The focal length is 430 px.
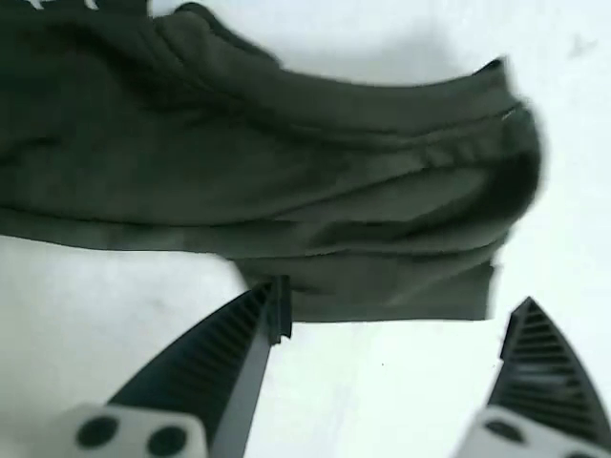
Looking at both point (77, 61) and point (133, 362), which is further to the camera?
point (133, 362)

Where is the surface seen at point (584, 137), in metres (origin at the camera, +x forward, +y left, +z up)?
(0.188, -0.117, 0.040)

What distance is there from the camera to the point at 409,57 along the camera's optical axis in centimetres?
17.7

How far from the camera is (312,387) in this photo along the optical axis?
215mm

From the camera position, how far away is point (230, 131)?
176 millimetres

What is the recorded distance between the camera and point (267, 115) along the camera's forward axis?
0.574ft

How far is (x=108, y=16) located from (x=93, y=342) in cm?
14.3

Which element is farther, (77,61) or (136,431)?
(77,61)

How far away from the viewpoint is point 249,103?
173 millimetres

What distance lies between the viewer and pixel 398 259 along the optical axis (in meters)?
0.191

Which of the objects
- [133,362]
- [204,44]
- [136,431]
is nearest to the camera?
[136,431]

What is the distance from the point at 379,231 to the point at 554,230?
0.271ft

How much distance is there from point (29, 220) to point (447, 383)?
0.207 meters

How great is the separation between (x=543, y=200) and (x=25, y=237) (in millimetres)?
229

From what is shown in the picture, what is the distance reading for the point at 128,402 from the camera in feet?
0.263

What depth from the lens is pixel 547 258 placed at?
20.2cm

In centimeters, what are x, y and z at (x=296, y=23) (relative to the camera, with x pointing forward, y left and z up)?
(17.3, 0.8, 8.2)

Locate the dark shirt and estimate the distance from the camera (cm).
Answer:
(239,171), 17.6 cm
